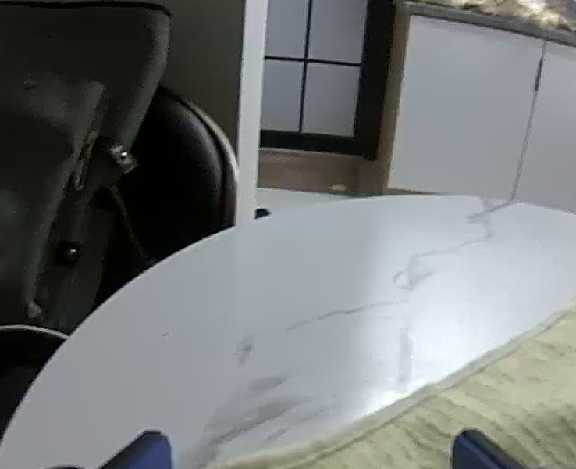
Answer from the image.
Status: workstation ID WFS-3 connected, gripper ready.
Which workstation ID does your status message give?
WFS-3
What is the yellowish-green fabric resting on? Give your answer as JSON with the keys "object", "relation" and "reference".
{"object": "yellowish-green fabric", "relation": "on", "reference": "white table"}
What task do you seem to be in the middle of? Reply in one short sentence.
I seem to be handling a cloth on a table, perhaps to fold or spread it.
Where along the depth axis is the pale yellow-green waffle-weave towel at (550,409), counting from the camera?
9 inches.
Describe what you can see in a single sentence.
A pale cloth lies on a rounded white tabletop with grey veining, with a dark bag and a black chair to the left and white cabinets in the background.
